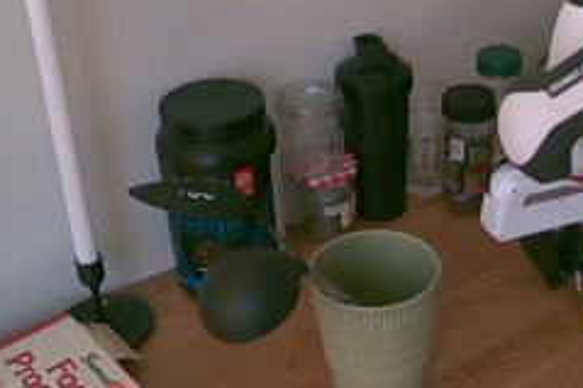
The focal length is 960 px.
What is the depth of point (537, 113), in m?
0.802
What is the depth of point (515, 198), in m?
0.972
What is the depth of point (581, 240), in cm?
105.5
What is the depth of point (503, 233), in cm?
99.0
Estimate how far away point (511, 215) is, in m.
0.982
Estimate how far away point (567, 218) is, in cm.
101.6
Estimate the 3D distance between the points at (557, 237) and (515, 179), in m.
0.112
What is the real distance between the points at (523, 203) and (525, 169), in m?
0.155
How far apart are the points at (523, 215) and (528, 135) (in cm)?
19.1
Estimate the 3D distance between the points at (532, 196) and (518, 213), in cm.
2.3
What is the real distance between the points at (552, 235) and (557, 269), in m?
0.052
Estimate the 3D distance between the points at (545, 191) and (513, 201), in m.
0.039
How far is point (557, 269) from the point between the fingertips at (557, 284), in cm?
3.6
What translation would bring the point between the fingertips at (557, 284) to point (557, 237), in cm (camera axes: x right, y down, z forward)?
-1.0, -5.6, -5.7
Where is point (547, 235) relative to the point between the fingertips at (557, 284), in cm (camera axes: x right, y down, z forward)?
-2.0, -5.9, -5.4
